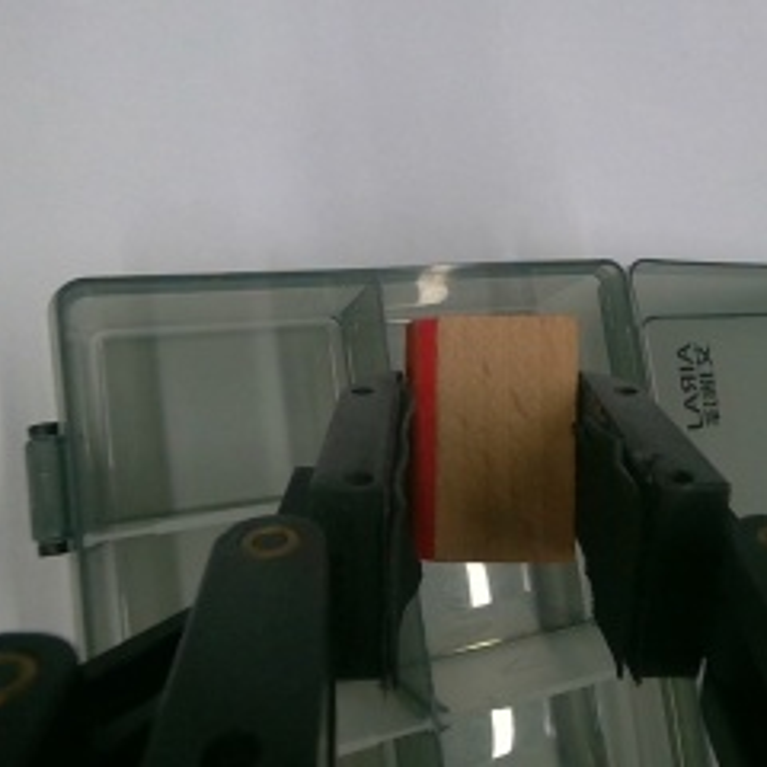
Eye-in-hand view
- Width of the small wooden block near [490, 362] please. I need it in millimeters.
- Close to 19 millimeters.
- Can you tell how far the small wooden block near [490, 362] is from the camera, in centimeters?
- Around 8.3 centimeters.
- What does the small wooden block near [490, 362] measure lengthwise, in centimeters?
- I'd guess 2.9 centimeters.
